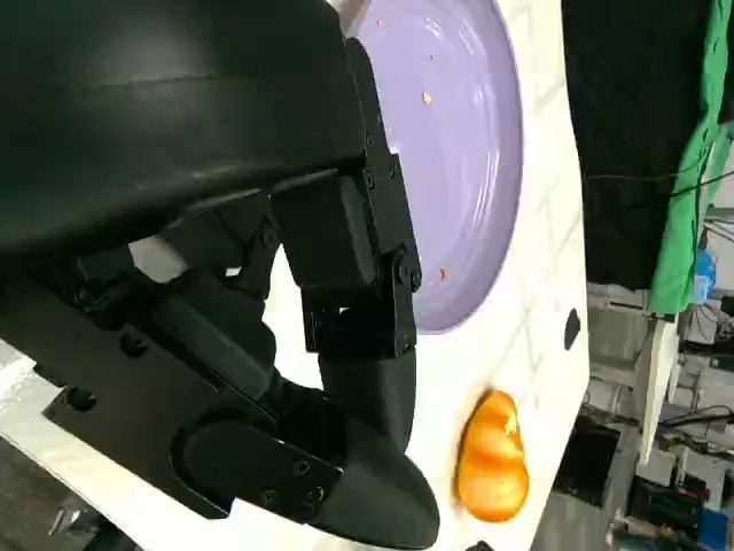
**Compute the depth of the spot at (249, 224) in camera coordinates. In cm, please. Round it.**
Approximately 16 cm.

**The spot at (38, 404) or the spot at (496, 502), farther from camera?**
the spot at (496, 502)

**Tell me whether the spot at (237, 231) is closer to the camera than the spot at (286, 292). Yes or no?**
Yes

**What's the distance between the spot at (237, 231) and the spot at (38, 404)? In cm, please. Round it.**
8 cm or so.

